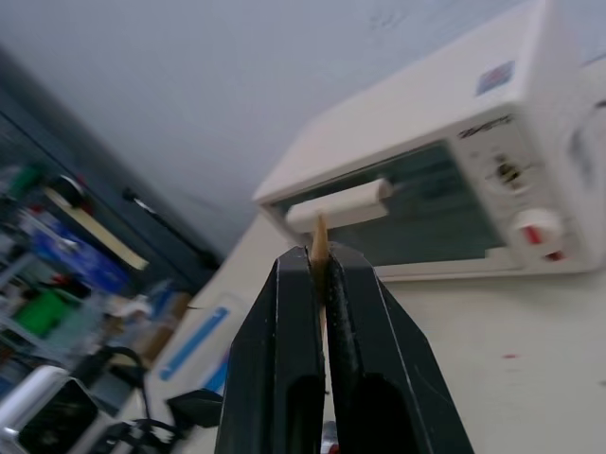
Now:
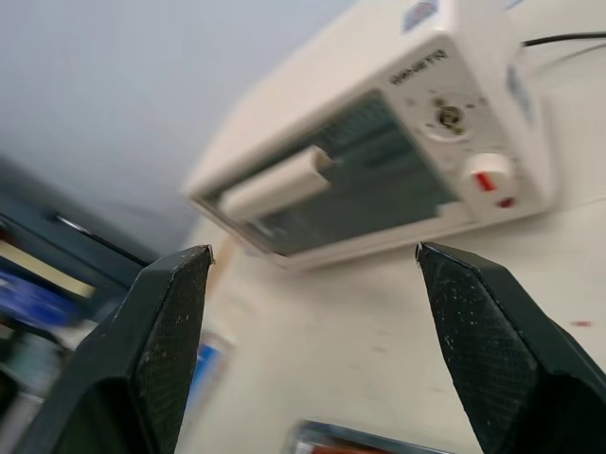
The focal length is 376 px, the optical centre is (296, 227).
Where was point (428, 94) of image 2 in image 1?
[491, 150]
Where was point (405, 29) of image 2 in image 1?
[479, 93]
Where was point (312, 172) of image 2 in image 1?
[376, 202]
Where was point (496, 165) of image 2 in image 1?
[547, 222]
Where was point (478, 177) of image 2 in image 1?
[529, 230]
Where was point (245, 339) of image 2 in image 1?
hidden
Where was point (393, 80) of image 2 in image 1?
[460, 136]
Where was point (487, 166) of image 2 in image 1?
[538, 221]
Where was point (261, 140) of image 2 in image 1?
[333, 164]
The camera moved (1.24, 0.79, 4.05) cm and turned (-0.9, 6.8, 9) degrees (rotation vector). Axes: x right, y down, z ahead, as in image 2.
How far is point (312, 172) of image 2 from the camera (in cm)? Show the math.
In image 1: (376, 202)
Lens distortion: small
Corrected for the turn = (376, 202) rotated by (0.9, -6.8, -9) degrees = (325, 188)
Shift in y = 188 − 172 = 16 px
Pixels from centre = 188 − 227 = -39 px
Depth = (focal length × move down − pixels from centre × move ahead) / shift = (376 × 0.79 − (-39) × 4.05) / 16 = (297.04 − (-157.95)) / 16 = 454.99 / 16 = 28.4 cm
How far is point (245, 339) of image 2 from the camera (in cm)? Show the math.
In image 1: hidden, so can't triangulate
Depth ≈ 51.0 cm
